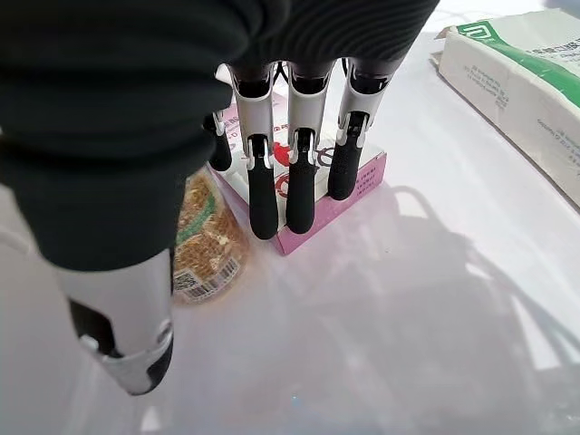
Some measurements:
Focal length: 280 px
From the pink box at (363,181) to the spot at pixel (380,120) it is 59 mm.
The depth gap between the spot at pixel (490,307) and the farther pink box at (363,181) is 32 mm.
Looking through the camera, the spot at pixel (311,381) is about 98 mm away.
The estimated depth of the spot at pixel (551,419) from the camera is 79 mm.
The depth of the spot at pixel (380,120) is 168 mm.
